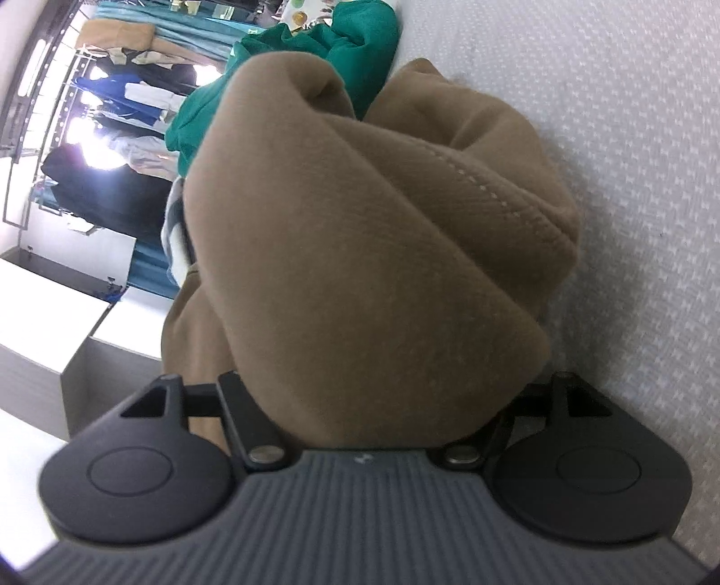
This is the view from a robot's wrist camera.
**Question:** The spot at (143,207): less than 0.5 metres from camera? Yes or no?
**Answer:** No.

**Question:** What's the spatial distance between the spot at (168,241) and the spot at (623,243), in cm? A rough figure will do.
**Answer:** About 60 centimetres.

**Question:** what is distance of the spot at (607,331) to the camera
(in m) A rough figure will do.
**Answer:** About 0.09 metres.

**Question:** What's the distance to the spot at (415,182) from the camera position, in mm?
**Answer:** About 66 millimetres.

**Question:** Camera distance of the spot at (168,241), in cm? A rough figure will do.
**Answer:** About 51 centimetres.

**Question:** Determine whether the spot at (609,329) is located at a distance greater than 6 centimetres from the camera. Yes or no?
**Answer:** Yes.

